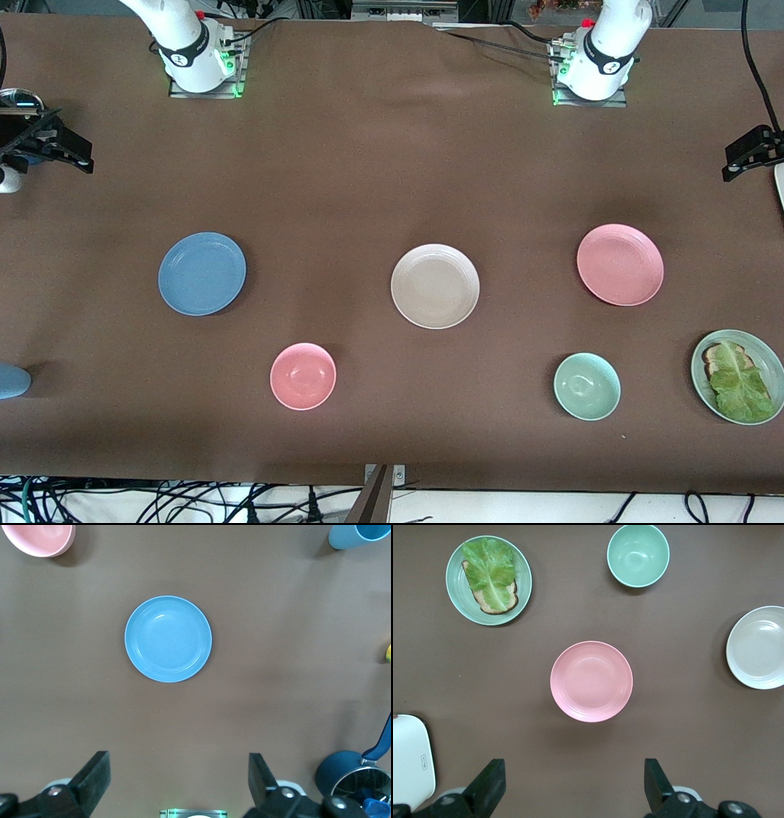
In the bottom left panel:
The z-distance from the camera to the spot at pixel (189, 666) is 56.7 centimetres.
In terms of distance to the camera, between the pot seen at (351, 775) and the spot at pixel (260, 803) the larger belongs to the pot seen at (351, 775).
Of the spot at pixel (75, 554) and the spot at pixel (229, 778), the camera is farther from the spot at pixel (229, 778).
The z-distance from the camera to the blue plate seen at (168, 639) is 55.6 centimetres.
